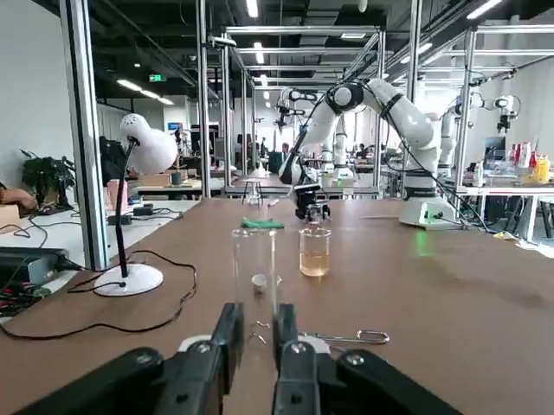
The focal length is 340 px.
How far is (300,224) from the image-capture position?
1301mm

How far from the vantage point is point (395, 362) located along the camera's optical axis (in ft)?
1.490

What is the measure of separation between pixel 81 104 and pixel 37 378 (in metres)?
0.545

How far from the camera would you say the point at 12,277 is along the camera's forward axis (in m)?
0.677

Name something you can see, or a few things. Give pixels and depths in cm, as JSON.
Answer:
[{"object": "test tube", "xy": [254, 269], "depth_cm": 14.0}]

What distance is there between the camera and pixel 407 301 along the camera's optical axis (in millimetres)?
640

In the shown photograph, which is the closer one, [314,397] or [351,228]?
[314,397]

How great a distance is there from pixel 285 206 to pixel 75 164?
3.546ft

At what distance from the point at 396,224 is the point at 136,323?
1.024 m

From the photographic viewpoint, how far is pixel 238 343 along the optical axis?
13.8 cm

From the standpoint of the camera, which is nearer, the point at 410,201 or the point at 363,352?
the point at 363,352

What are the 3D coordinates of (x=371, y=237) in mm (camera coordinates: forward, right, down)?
(1108, 308, 83)

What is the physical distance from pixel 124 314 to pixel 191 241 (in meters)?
0.481

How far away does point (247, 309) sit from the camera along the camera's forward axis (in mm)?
141

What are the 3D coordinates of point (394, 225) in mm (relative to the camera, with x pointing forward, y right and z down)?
(1280, 442, 50)

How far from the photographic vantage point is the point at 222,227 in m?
1.256

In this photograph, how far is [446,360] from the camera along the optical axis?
458 millimetres

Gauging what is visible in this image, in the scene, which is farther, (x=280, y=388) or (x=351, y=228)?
(x=351, y=228)
